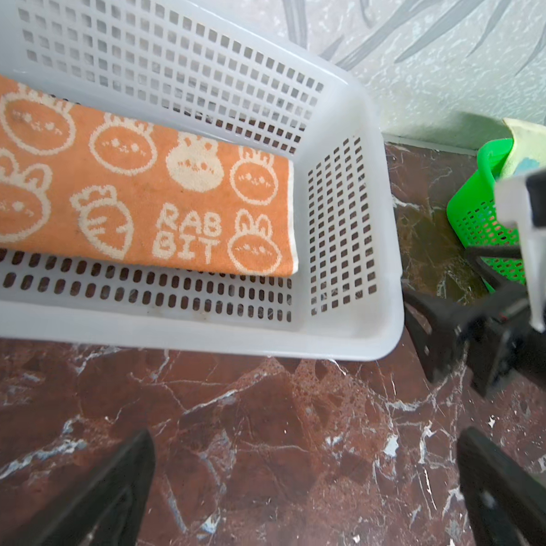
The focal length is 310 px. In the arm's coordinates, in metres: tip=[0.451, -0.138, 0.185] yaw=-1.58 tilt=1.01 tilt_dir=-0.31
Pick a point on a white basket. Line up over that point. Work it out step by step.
White basket: at (154, 338)
Going straight down, the gripper lands at: (206, 447)
Error right in the picture: about -0.048 m
Error up in the picture: about 0.046 m
Picture right, in the arm's axes = (cos(yaw), sin(yaw)) = (cos(-1.58), sin(-1.58)) = (-0.009, -1.000)
Picture up, in the arm's axes = (-sin(yaw), cos(yaw)) = (1.000, -0.009)
Move = error right * picture right + error up * picture up = -0.048 * (-0.009, -1.000) + 0.046 * (1.000, -0.009) = (0.046, 0.048) m
New position = tip + move = (0.451, -0.138) + (0.046, 0.048) = (0.497, -0.090) m
Distance to move = sqrt(0.046^2 + 0.048^2) = 0.066 m
Lined up before moving (within 0.02 m)? 0.066 >= 0.02, so no
